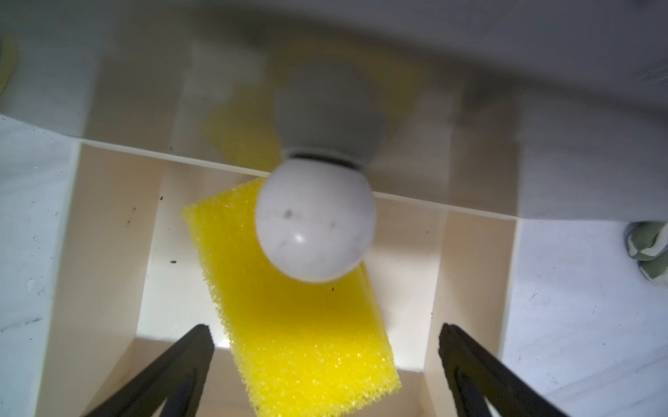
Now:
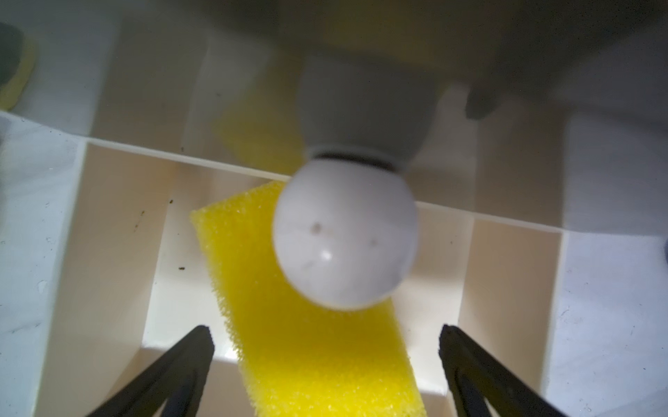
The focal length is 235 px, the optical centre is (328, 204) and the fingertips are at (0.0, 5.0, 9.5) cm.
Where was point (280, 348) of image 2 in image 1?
[268, 329]
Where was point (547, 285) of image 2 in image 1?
[502, 266]
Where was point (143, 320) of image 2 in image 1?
[137, 311]
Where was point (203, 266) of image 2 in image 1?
[194, 257]
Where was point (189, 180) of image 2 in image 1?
[179, 178]
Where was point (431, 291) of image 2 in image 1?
[409, 276]
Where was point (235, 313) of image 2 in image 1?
[225, 300]
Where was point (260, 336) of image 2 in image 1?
[249, 320]
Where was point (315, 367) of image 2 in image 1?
[299, 340]
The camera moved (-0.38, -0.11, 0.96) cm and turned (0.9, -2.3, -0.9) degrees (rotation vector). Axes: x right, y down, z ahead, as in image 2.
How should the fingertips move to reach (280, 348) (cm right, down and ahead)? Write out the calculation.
In image 1: (268, 329)
Lens distortion: small
Corrected for the turn = (268, 329) rotated by (-0.9, 2.3, 0.9) degrees = (276, 332)
Disparity in y = 332 - 348 = -16 px
Pixels from centre = 332 - 204 = 128 px
Depth = (focal length * move down - pixels from centre * move ahead) / disparity = (235 * (-0.11) - 128 * 0.96) / (-16) = (-25.85 - 122.88) / (-16) = -148.73 / (-16) = 9.3 cm
Right of the camera ~ -1.9 cm
Down from the camera ~ 5.3 cm
Offset = (right, down, depth) - fingertips = (-1.9, 5.3, 9.3) - (0.0, 5.0, 9.5) = (-1.9, 0.3, -0.2) cm
Between the fingers? yes
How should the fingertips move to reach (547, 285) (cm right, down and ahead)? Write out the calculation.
In image 1: (502, 266)
Lens distortion: small
Corrected for the turn = (502, 266) rotated by (-0.9, 2.3, 0.9) degrees = (517, 275)
Disparity in x = 517 - 547 = -30 px
Pixels from centre = 517 - 328 = 189 px
Depth = (focal length * move right - pixels from centre * move ahead) / disparity = (235 * (-0.38) - 189 * 0.96) / (-30) = (-89.3 - 181.44) / (-30) = -270.74 / (-30) = 9.0 cm
Right of the camera ~ 8.4 cm
Down from the camera ~ 2.9 cm
Offset = (right, down, depth) - fingertips = (8.4, 2.9, 9.0) - (0.0, 5.0, 9.5) = (8.4, -2.1, -0.5) cm
Between the fingers? no
